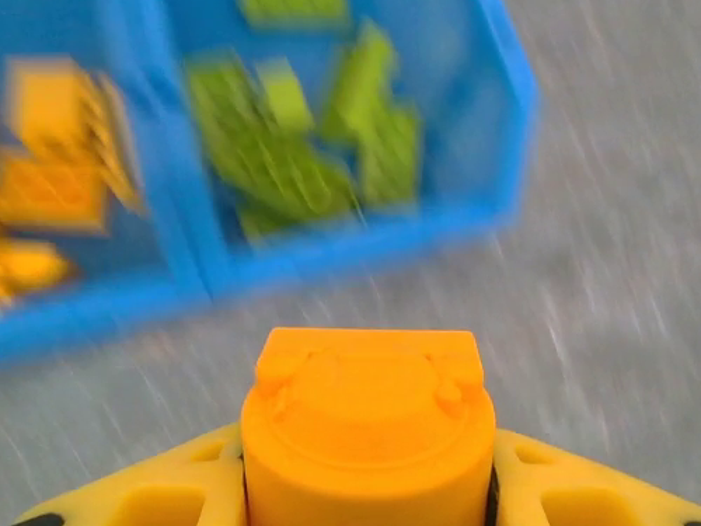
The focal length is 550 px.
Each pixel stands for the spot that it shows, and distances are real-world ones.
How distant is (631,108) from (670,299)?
132mm

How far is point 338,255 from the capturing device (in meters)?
0.259

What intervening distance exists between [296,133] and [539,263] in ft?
0.532

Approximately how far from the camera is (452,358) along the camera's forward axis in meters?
0.072

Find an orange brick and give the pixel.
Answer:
(52,190)

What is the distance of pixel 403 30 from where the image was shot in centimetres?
32.0

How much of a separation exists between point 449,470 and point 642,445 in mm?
304

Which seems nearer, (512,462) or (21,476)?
(512,462)

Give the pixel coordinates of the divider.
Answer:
(160, 128)

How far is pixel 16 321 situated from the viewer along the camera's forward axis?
232 mm

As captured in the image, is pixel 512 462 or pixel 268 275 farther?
pixel 268 275

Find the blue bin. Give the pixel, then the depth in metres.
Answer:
(342, 243), 0.258 metres

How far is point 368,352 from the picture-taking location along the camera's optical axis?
0.233 feet

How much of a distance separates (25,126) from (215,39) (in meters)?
0.121

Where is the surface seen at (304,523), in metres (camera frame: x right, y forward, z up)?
(-0.005, 0.064, -0.030)

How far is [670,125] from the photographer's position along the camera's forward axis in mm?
368

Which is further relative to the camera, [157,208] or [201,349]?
[201,349]

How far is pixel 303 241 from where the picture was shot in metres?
0.257

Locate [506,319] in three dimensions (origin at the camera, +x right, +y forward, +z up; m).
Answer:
(0.091, 0.318, -0.032)

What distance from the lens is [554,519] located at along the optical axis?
6.8cm
